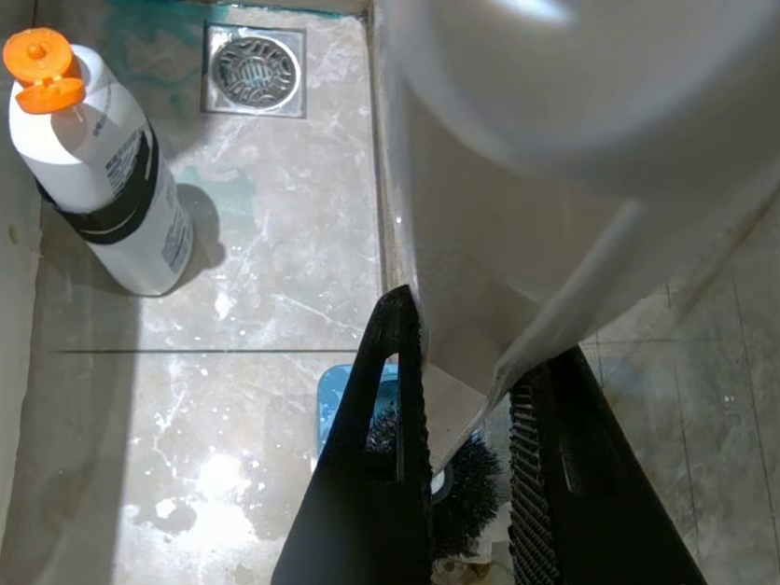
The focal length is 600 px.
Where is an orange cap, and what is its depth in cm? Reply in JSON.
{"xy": [39, 58], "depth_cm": 29.1}
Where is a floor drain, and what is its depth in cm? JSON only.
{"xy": [254, 67], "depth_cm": 60.2}
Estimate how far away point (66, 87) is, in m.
0.282
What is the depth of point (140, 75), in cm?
57.8
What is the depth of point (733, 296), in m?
0.615
